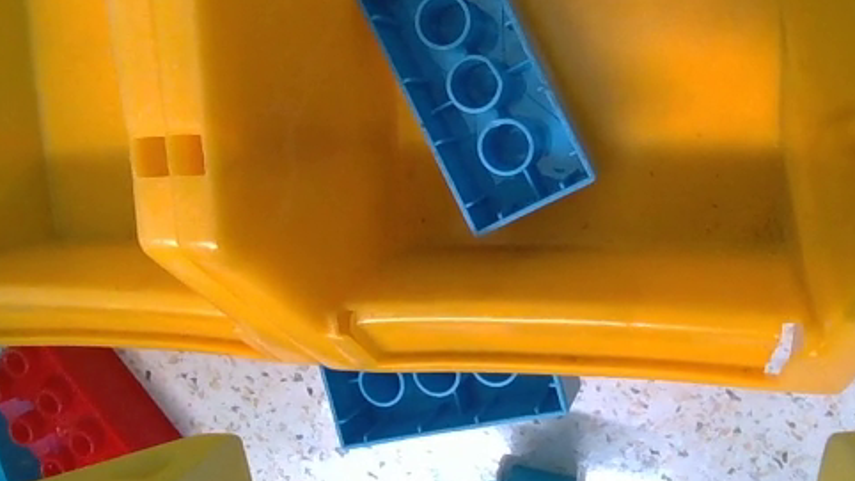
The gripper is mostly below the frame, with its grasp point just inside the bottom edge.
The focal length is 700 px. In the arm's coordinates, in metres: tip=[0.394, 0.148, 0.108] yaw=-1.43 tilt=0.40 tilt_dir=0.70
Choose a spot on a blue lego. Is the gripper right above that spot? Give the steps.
Blue lego: at (476, 80)
Where the gripper would land: (588, 343)
Gap right in the image ≈ -0.027 m
Gap up in the image ≈ 0.056 m
Image right, in the arm's axes = (cos(yaw), sin(yaw)) = (cos(-1.43), sin(-1.43)) = (0.140, -0.990)
Image up, in the arm's axes = (-sin(yaw), cos(yaw)) = (0.990, 0.140)
Move = gap right × image right + gap up × image up = -0.027 × (0.140, -0.990) + 0.056 × (0.990, 0.140) = (0.052, 0.035) m
Target = tip + move = (0.394, 0.148) + (0.052, 0.035) = (0.446, 0.183) m
Distance to move = √(0.052² + 0.035²) = 0.063 m
Lined up (within 0.02 m)? 0.063 ≥ 0.02, so no
